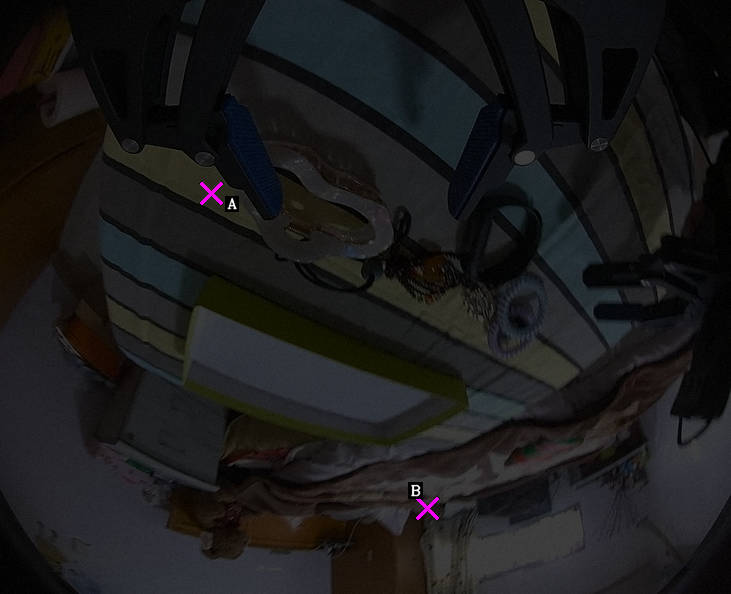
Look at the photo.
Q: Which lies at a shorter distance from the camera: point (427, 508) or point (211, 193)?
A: point (211, 193)
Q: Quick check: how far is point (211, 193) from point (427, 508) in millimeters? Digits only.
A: 2241
